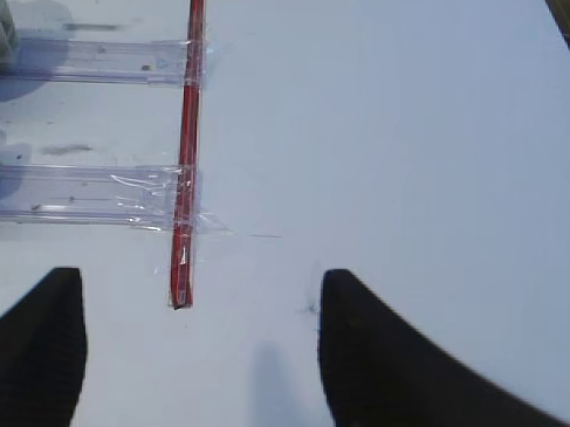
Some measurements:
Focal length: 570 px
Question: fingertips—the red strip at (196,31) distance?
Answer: 0.32m

